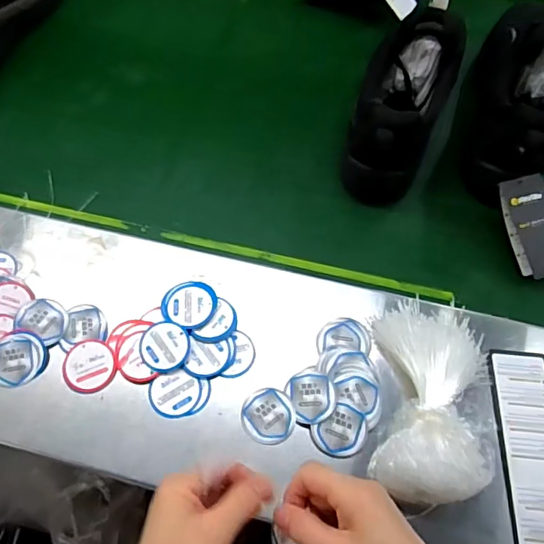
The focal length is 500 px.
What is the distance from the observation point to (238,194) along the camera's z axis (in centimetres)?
60.0

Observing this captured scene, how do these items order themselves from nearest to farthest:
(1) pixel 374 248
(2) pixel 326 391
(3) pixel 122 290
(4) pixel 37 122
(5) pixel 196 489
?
(5) pixel 196 489 < (2) pixel 326 391 < (3) pixel 122 290 < (1) pixel 374 248 < (4) pixel 37 122

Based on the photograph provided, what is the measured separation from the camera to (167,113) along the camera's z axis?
0.657 meters

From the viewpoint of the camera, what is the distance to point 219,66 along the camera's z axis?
711mm

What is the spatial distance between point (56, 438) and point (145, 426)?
0.080 m

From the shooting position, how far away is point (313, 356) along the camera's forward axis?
48.3 cm

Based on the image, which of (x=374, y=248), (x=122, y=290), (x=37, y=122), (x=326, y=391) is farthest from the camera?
(x=37, y=122)

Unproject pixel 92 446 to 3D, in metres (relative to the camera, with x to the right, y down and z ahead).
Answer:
(-0.158, 0.154, 0.431)

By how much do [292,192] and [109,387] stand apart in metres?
0.304

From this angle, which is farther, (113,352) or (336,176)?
(336,176)

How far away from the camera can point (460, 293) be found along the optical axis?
55.4cm

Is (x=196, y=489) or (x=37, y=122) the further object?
(x=37, y=122)

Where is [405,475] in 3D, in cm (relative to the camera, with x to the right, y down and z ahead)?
(10.6, 16.2, 40.7)

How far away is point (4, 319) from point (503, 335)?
48.3 cm

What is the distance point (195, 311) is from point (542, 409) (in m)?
0.331

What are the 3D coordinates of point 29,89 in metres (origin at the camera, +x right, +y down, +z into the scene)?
(-0.332, -0.250, 0.665)

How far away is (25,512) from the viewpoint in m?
0.576

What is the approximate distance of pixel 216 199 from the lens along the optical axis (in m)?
0.597

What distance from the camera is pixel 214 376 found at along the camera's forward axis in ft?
1.542

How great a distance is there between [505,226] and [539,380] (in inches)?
6.73

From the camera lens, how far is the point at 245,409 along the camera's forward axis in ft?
1.500

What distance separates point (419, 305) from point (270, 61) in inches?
17.35
